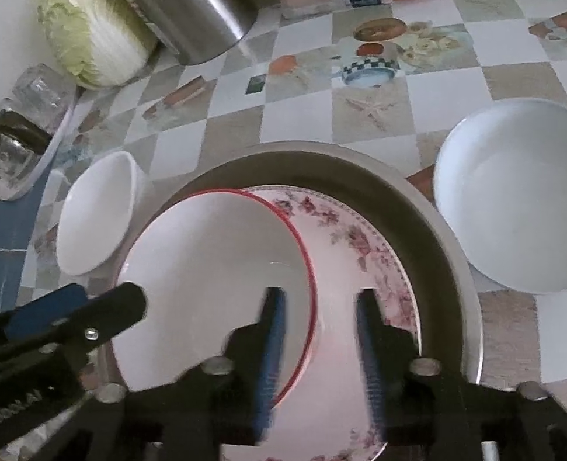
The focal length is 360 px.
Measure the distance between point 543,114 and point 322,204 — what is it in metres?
0.146

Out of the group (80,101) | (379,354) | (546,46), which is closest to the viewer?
(379,354)

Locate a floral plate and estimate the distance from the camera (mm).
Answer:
(369, 254), 186 mm

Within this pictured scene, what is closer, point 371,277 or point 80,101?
point 371,277

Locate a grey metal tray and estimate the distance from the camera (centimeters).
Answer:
(439, 225), 16.4 centimeters

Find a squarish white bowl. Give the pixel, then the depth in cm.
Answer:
[94, 219], 33.2 cm

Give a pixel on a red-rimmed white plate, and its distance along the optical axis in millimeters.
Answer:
[211,248], 204 millimeters

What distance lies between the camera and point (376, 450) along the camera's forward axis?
13.8 centimetres

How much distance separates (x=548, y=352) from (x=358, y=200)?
150mm

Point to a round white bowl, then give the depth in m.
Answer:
(532, 196), 0.175 m

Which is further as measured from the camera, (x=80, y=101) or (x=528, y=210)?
(x=80, y=101)

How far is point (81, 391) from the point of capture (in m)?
0.099

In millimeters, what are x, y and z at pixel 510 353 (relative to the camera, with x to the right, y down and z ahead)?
(132, 76, 173)

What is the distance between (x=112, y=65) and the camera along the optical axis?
41.5 centimetres

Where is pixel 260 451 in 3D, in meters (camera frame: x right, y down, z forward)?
(-0.016, 0.128, 0.179)

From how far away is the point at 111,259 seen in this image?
0.838 feet

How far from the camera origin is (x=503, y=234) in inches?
7.04

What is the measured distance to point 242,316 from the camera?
0.698 ft

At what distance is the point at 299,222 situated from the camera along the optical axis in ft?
0.702

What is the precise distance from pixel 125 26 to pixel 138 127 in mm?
142

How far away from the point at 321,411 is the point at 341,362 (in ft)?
0.099

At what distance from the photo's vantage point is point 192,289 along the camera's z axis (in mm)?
212
